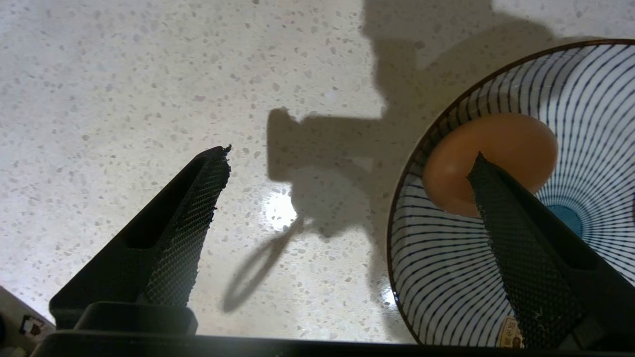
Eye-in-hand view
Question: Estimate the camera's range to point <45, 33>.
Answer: 0.182 meters

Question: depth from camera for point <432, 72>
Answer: 0.171 meters

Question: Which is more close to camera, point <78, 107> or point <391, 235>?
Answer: point <391, 235>

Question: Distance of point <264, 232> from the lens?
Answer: 0.190 meters

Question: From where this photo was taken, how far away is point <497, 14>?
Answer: 0.165 meters

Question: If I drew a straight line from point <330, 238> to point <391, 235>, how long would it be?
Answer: 0.042 meters

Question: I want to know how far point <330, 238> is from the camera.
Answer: 0.188 meters

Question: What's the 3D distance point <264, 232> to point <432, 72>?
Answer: 0.130 meters

